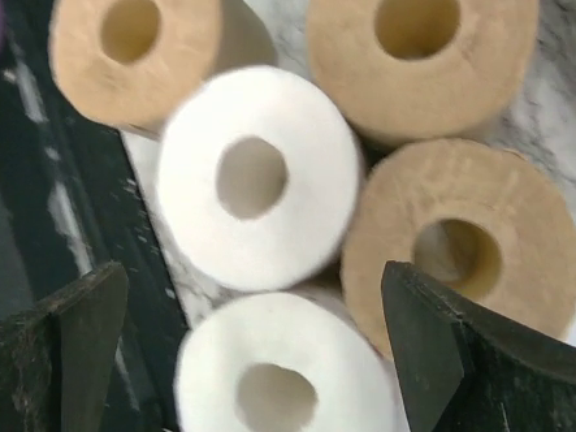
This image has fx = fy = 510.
Compared with the fingertips, the tan roll seen at (148, 22) sits off to the side by 68 millimetres left.
The gap from the gripper tips to the white roll seen at (258, 180) is around 127 millimetres.
The gripper's remaining advance to be level with the tan roll seen at (148, 22) is 205 millimetres.
